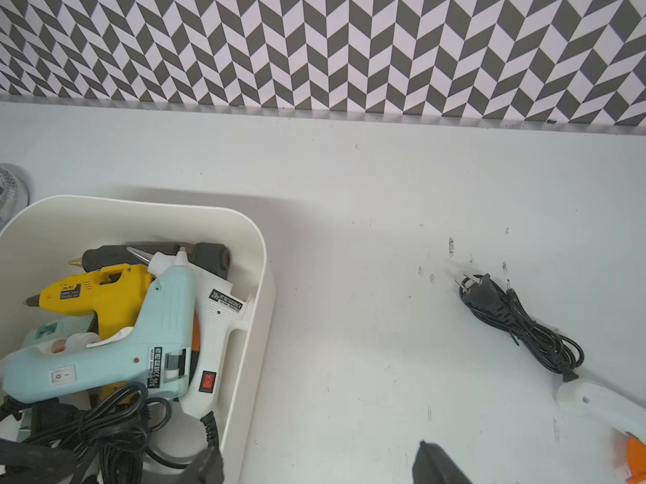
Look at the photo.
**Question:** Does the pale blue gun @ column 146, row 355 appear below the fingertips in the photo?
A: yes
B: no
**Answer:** B

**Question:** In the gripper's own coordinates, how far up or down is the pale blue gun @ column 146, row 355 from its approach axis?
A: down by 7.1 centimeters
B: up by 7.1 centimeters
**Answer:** A

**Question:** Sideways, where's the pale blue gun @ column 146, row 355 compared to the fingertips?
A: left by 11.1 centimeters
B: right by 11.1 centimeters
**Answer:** A

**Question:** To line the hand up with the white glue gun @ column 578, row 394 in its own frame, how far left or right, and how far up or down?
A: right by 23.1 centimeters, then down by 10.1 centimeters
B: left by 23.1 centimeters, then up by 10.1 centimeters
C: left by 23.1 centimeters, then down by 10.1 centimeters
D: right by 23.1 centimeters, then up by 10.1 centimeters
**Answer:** A

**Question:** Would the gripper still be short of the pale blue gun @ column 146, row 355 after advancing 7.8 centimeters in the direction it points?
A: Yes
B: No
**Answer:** A

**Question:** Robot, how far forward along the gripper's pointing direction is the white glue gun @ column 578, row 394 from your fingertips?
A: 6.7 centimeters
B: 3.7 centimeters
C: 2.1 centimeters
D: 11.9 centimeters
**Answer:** D

